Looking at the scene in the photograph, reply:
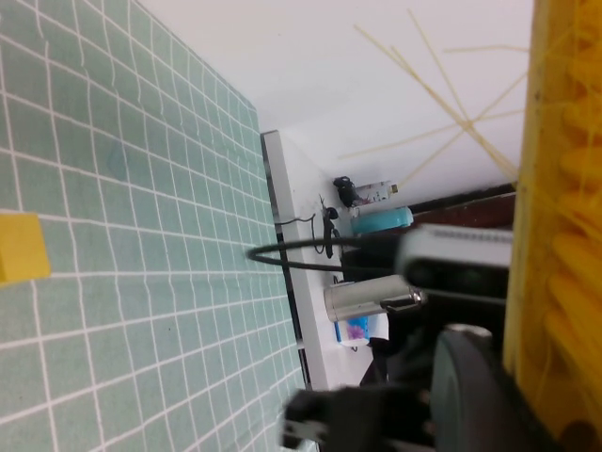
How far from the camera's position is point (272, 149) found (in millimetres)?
1127

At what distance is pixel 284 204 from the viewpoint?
3.613ft
